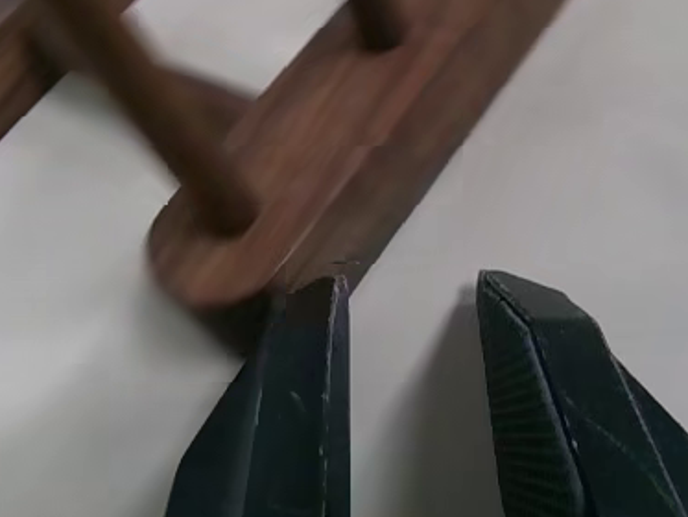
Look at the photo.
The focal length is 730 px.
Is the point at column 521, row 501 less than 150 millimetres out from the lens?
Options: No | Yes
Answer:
Yes
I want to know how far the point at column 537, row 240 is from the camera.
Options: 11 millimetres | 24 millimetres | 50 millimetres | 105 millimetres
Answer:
105 millimetres
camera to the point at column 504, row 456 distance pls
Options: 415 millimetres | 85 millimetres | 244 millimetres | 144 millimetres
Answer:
85 millimetres
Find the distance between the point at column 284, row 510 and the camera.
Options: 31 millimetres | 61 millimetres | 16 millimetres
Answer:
61 millimetres
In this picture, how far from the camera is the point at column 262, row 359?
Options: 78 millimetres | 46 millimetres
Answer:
78 millimetres
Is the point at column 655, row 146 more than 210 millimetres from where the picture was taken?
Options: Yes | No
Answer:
No
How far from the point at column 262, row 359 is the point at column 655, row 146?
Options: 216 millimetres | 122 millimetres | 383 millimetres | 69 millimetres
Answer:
69 millimetres
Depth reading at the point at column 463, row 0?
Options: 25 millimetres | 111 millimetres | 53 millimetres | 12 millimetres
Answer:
111 millimetres
